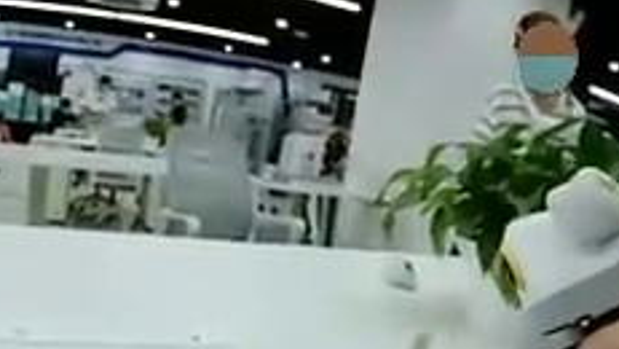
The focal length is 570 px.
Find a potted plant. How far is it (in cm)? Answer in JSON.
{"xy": [470, 189], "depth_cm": 79.5}
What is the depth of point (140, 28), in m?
4.651
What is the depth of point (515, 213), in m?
0.751
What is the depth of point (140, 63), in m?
4.600
